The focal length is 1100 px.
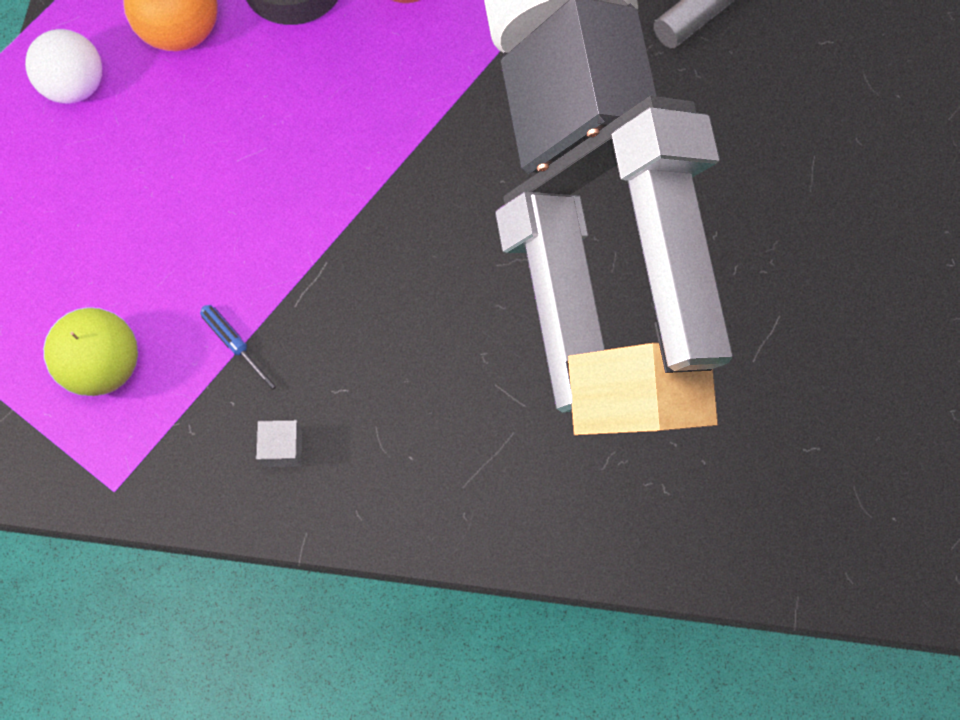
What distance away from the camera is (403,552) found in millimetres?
778

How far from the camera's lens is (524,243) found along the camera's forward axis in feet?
1.55

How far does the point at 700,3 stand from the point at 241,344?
45.9 cm

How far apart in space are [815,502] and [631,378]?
426mm

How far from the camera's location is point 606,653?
158.1 centimetres

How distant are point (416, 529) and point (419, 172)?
0.28 metres

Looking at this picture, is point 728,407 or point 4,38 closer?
point 728,407

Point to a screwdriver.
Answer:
(229,337)

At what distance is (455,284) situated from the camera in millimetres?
843

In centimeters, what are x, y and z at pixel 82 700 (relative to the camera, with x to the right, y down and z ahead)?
(-56.7, 48.6, 156.4)

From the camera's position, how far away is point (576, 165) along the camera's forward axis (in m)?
0.45

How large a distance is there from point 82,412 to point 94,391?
39mm

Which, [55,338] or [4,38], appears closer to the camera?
[55,338]

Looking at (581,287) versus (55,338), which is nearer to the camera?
(581,287)

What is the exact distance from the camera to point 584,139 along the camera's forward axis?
0.44 meters

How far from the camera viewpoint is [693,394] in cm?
41.5

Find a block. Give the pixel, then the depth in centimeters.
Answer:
[637, 392], 41.3 centimeters

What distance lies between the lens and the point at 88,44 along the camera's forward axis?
86.3 centimetres

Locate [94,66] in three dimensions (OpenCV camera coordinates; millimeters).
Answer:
(-304, -231, 863)
